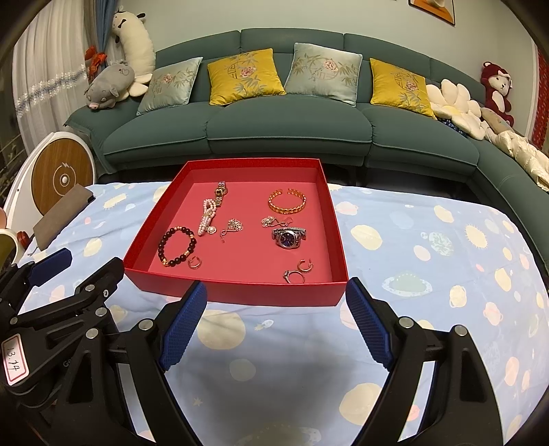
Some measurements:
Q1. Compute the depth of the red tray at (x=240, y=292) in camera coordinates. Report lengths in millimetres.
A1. About 188 mm.

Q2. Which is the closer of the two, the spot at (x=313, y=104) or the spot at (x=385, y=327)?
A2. The spot at (x=385, y=327).

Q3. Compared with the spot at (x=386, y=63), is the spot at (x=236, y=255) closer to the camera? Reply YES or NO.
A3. YES.

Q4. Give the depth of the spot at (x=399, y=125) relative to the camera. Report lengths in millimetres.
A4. About 746 mm.

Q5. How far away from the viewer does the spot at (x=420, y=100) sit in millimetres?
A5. About 851 mm.

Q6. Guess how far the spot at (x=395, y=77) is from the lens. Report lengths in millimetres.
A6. About 874 mm.

